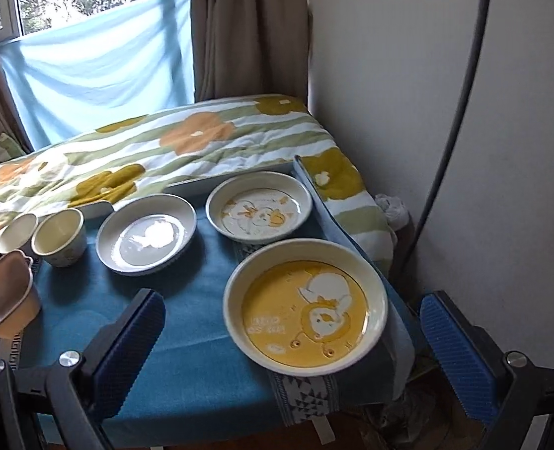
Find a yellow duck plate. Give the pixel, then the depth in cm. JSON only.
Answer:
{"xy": [305, 308], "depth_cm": 36.8}

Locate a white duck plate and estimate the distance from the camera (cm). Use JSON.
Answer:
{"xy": [261, 211], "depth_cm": 52.1}

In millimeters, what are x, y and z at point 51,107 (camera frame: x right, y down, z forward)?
(-1278, -627, 1272)

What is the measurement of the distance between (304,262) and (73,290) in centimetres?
37.5

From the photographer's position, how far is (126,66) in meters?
1.306

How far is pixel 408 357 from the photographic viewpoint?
31.8 centimetres

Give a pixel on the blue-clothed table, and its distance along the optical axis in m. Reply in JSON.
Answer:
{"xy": [181, 335], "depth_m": 0.366}

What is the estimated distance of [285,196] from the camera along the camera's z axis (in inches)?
21.33

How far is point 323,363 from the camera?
0.318 metres

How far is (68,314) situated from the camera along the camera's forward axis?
0.379 m

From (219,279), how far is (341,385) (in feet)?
0.726

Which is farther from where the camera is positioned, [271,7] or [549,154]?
[271,7]

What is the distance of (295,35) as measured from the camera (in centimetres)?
123.7

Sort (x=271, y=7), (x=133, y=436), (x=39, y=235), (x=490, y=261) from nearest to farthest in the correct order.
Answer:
(x=133, y=436) < (x=39, y=235) < (x=490, y=261) < (x=271, y=7)

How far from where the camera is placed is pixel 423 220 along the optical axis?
56.9 centimetres

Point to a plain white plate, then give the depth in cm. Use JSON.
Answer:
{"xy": [147, 235], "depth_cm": 49.3}

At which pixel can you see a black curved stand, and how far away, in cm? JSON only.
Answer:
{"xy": [471, 66], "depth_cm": 35.9}

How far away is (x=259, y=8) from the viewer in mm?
1180

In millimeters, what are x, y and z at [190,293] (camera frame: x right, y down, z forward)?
(-122, 97, 415)

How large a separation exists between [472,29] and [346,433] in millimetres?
1143

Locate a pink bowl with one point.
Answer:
[5, 297]

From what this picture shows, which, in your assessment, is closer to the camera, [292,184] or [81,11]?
[292,184]

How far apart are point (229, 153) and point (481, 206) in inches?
31.02
